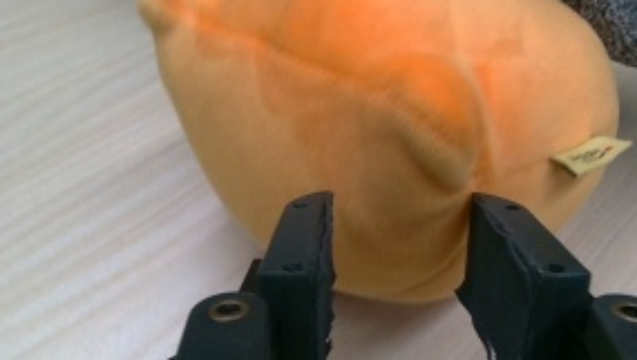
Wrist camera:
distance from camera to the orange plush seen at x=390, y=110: 5 inches
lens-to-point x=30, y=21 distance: 11 inches
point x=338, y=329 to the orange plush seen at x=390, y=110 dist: 3 inches
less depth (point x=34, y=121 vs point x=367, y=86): Point x=367, y=86
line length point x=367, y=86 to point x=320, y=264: 2 inches
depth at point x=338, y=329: 7 inches
